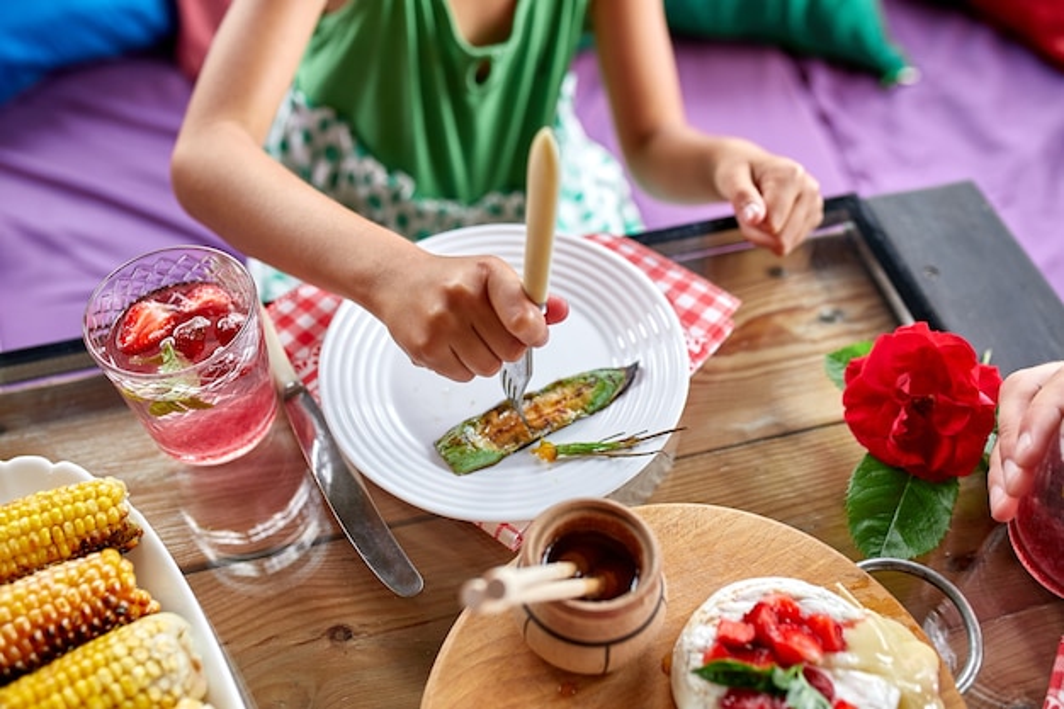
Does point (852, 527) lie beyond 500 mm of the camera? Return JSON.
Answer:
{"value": true}
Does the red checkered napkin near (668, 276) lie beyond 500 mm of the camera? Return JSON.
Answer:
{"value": true}
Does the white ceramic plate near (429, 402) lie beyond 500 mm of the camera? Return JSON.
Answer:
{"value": true}
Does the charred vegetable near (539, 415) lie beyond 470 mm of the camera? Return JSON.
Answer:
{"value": true}
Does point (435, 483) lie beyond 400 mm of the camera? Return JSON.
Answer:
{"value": true}
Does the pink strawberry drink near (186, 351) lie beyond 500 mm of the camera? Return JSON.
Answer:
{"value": true}
